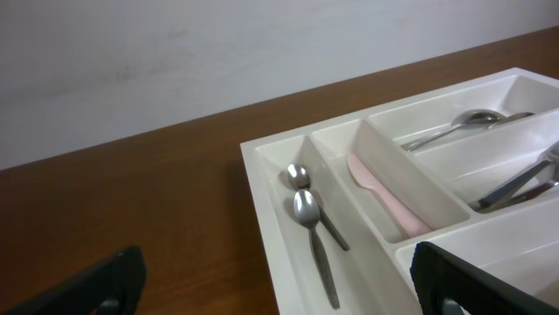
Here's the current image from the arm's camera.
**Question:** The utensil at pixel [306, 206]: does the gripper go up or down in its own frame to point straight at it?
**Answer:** down

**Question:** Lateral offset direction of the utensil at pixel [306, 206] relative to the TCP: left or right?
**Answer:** right

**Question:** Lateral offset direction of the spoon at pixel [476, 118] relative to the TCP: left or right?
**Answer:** right

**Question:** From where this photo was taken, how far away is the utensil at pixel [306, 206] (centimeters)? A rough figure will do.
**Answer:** 32 cm

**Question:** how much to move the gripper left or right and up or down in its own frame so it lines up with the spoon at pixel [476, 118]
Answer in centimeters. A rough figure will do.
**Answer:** right by 28 cm, then down by 5 cm

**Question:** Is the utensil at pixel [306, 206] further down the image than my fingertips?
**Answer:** no

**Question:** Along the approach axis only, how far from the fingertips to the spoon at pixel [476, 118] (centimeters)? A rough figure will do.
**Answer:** 32 cm

